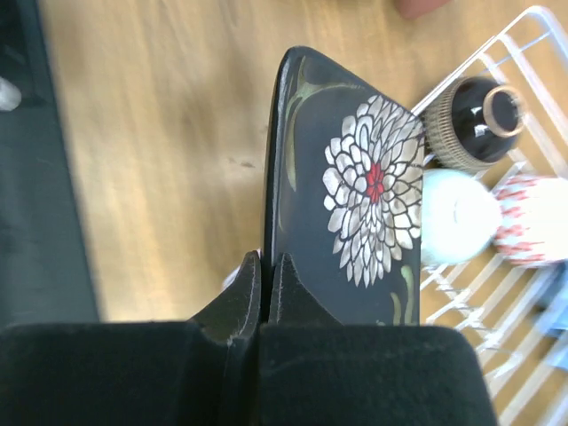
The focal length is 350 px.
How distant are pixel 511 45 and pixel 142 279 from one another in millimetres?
533

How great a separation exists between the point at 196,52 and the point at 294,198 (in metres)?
0.262

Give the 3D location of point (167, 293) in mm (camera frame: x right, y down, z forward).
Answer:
(-116, 77, 339)

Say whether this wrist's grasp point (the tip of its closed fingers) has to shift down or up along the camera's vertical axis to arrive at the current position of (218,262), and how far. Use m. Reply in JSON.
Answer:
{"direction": "down", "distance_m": 0.028}

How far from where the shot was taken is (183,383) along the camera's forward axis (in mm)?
39

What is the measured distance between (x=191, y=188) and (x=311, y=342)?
1.091 feet

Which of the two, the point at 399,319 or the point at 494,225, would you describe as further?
the point at 494,225

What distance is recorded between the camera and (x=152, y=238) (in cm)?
33.6

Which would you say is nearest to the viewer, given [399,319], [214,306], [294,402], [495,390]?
[294,402]

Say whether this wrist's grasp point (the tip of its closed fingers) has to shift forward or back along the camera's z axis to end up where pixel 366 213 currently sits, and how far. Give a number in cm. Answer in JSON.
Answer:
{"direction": "forward", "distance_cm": 8.3}

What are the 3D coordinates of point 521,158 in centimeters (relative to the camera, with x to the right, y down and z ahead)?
(31.4, -7.5, 46.1)

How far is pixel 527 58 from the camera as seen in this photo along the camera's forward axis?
47.5 cm

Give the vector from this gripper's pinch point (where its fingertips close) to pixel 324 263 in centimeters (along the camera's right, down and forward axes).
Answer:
(2.7, 0.7, 4.4)

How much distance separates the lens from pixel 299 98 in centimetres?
15.5

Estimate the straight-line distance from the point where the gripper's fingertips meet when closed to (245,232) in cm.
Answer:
21.6

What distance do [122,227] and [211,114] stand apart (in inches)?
5.57

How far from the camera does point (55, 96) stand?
31.6 centimetres

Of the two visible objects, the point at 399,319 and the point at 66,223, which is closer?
the point at 399,319

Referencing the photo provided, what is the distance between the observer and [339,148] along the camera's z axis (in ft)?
0.650

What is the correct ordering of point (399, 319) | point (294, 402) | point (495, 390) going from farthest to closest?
point (495, 390)
point (399, 319)
point (294, 402)

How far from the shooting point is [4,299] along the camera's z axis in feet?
0.980

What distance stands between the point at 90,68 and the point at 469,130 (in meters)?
0.381

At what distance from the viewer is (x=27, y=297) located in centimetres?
30.4

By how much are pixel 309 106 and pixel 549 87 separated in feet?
1.639

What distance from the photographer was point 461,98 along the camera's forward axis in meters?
0.355

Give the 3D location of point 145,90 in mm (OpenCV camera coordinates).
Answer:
(-138, -121, 337)

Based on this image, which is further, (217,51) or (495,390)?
(495,390)
